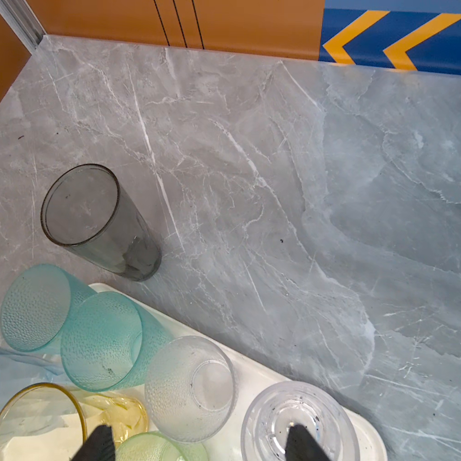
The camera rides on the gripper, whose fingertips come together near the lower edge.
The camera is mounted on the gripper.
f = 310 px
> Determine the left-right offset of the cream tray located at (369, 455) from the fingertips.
15.5 centimeters to the right
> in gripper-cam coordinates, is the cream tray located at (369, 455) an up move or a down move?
Down
